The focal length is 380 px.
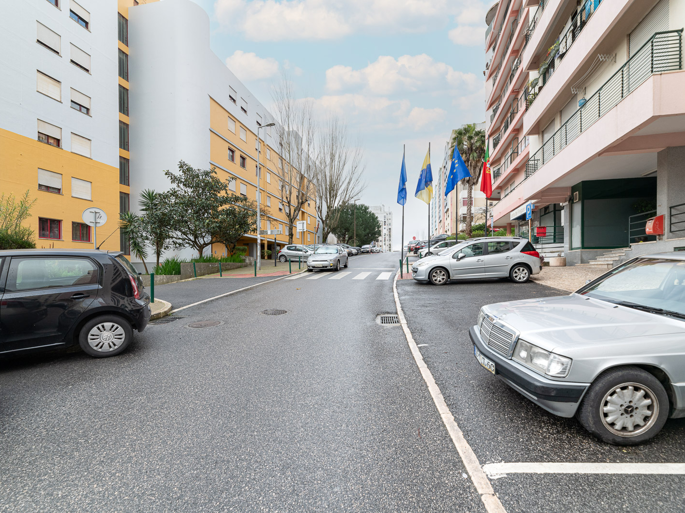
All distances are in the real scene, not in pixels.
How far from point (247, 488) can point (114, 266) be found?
4.21 metres

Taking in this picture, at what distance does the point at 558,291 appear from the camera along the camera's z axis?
10.4 metres

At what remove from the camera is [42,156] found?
2077 centimetres

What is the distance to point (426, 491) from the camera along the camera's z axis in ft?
7.56

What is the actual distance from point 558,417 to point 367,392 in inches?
67.6

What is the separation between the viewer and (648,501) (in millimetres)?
2196

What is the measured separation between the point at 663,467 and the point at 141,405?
13.7ft

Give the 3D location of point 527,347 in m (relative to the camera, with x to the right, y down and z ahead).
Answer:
(1.51, 0.74, 3.11)

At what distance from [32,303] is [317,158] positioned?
97.3 feet

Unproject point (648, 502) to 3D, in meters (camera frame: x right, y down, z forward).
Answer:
(1.75, 1.41, 2.19)

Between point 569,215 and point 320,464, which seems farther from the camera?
point 569,215

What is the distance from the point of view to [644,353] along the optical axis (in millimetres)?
2744

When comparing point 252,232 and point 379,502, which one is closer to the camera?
point 379,502

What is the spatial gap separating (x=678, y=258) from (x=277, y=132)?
108 feet

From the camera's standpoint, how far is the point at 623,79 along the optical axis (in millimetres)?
11451

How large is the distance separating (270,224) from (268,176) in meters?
5.53

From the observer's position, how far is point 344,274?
18.4m

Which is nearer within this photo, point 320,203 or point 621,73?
point 621,73

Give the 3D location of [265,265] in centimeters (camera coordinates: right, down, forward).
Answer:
(-557, 66, 2785)

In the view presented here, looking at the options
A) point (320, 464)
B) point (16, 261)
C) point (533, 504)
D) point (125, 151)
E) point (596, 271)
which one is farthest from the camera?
point (125, 151)

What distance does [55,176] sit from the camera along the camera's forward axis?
21.7m

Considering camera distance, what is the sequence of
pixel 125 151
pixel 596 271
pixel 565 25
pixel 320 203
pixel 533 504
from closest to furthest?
pixel 533 504
pixel 596 271
pixel 565 25
pixel 125 151
pixel 320 203

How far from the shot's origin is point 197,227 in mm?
19710
